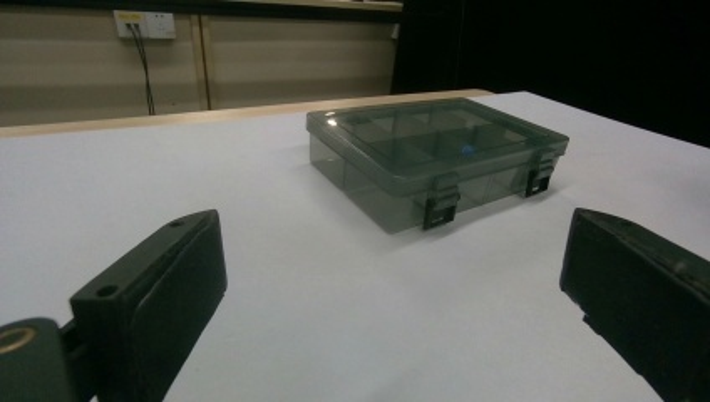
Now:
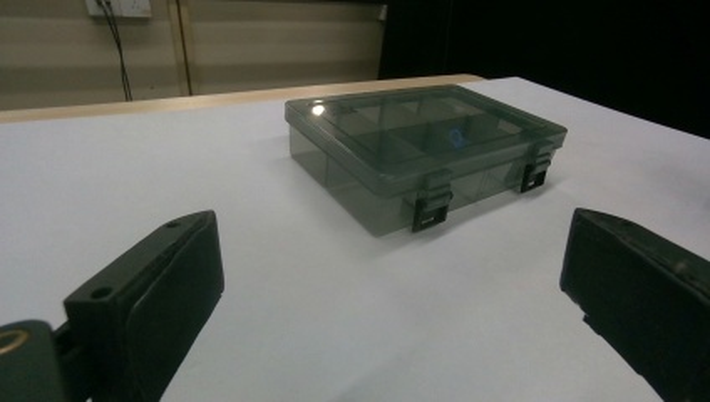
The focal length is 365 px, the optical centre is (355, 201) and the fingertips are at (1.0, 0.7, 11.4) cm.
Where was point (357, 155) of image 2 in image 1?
[373, 159]
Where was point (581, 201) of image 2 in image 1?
[584, 206]
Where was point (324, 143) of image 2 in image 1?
[342, 149]
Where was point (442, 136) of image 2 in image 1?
[451, 143]
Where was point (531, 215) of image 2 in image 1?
[535, 217]
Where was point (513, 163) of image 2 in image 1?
[517, 169]
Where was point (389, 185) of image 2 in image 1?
[402, 185]
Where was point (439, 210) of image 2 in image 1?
[448, 210]
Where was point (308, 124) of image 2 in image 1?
[328, 133]
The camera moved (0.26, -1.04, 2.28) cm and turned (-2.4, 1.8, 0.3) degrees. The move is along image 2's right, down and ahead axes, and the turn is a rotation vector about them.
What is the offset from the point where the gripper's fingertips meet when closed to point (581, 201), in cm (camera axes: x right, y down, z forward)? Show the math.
Same point in image 1: (584, 206)
Lens distortion: small
With the camera's turn undone = (584, 206) rotated by (2.4, -1.8, -0.3) degrees = (568, 190)
Parallax in x = 568 - 581 = -13 px
Pixels from centre = 568 - 355 = 213 px
Depth = (focal length × move right - pixels from centre × move ahead) / parallax = (365 × 0.26 - 213 × 2.28) / (-13) = (94.9 - 485.64) / (-13) = -390.74 / (-13) = 30.1 cm
Right of the camera ≈ 18.9 cm
Down from the camera ≈ 0.0 cm
Offset = (right, down, depth) - fingertips = (18.9, 0.0, 30.1) - (1.0, 0.7, 11.4) = (17.9, -0.7, 18.7) cm
Would closing now pinch that exact spot? no
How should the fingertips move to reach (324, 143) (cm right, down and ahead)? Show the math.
Same point in image 1: (342, 149)
Lens distortion: small, but the parallax is too slight for a reliable depth
Estimated depth ≈ 24.5 cm
Right of the camera = (x - centre x) × depth / focal length = (324 - 355) × 24.5 / 365 = -2.1 cm
Down from the camera = (y - centre y) × depth / focal length = (143 - 201) × 24.5 / 365 = -3.9 cm
Offset = (right, down, depth) - fingertips = (-2.1, -3.9, 24.5) - (1.0, 0.7, 11.4) = (-3.1, -4.6, 13.1) cm
Would closing now pinch that exact spot? no
